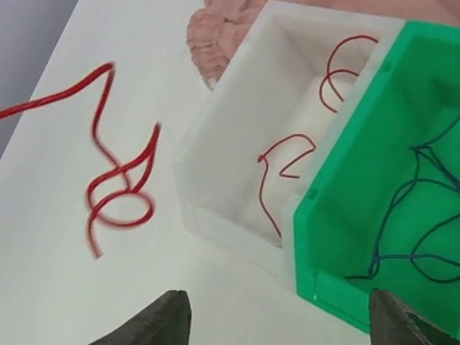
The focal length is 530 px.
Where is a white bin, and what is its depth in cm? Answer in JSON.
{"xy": [264, 106], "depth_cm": 42.0}
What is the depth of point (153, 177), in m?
0.505
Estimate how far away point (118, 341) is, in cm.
10.3
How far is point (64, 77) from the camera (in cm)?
65.1
